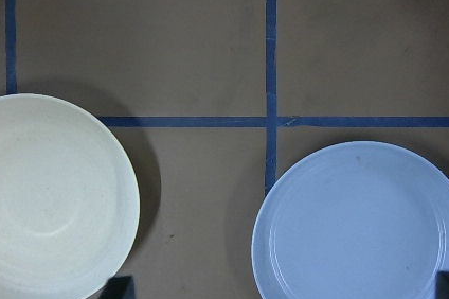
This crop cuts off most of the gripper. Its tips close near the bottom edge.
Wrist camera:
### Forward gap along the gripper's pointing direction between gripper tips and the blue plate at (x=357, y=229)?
300 millimeters

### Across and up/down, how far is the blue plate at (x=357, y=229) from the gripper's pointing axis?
right by 91 millimeters and down by 88 millimeters

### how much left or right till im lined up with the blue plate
right by 91 millimeters

